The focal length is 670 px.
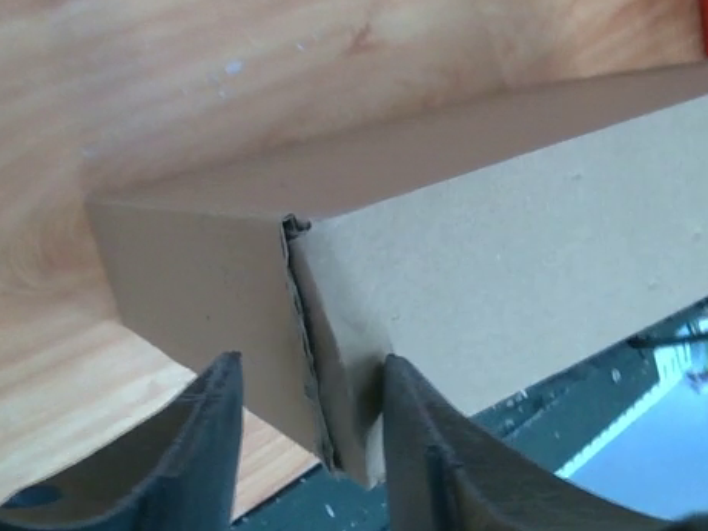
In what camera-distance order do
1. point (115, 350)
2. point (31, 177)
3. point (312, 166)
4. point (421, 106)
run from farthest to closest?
point (421, 106)
point (115, 350)
point (31, 177)
point (312, 166)

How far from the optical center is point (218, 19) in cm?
30.6

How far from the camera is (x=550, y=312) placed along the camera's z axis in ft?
0.585

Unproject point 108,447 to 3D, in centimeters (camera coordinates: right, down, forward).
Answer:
(-3.4, 2.5, 8.9)

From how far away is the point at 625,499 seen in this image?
0.535m

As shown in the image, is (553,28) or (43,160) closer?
(43,160)

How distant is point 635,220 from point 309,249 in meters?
0.104

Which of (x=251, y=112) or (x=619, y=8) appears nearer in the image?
(x=251, y=112)

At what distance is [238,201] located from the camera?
18.9 centimetres

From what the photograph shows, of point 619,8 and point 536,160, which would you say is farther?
point 619,8

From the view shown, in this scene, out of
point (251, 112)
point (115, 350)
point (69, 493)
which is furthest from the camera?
point (251, 112)

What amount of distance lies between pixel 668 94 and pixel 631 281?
0.074m

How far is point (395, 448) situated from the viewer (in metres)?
0.119

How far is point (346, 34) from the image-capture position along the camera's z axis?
13.61 inches

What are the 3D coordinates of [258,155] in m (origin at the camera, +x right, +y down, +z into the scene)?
(-0.045, -0.051, 0.312)

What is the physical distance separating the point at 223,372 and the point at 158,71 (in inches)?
8.15

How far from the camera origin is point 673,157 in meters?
0.204

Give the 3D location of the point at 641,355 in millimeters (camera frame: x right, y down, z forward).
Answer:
(218, 69, 516)

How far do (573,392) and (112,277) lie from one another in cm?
33.7

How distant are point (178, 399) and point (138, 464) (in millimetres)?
29

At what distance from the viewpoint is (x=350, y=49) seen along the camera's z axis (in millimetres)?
348

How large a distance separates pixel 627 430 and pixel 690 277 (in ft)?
1.171

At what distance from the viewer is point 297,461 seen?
35.9cm
